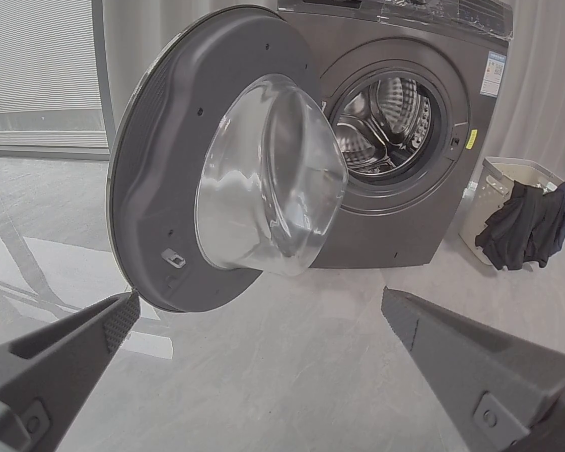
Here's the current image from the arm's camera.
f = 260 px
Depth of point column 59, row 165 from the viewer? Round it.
It's about 118 cm away.

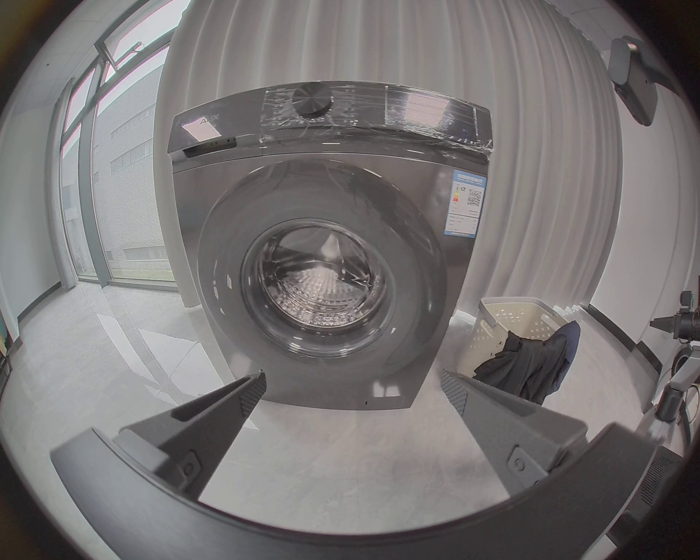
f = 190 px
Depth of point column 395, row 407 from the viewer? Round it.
It's about 55 cm away.

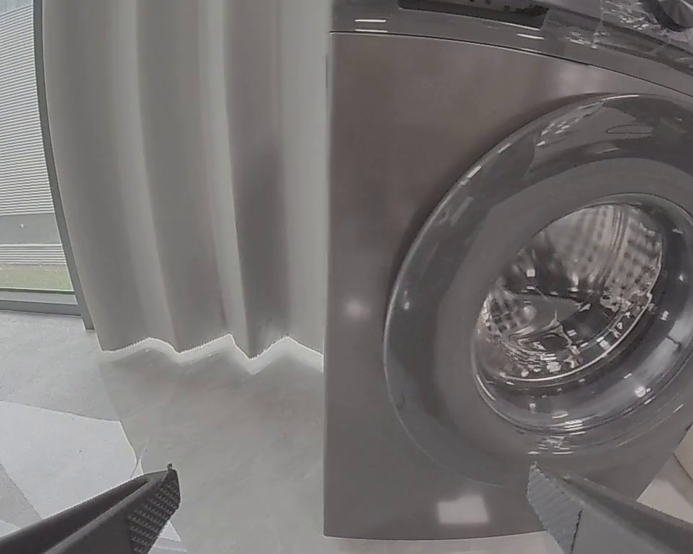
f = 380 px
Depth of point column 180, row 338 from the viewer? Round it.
It's about 98 cm away.

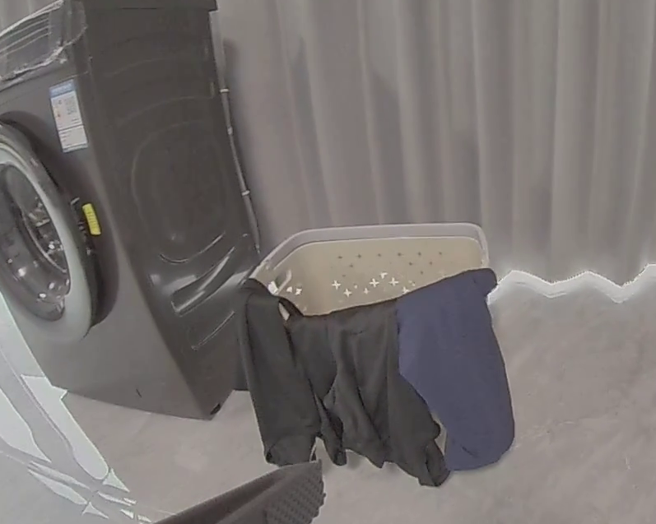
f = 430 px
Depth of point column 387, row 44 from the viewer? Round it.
It's about 96 cm away.

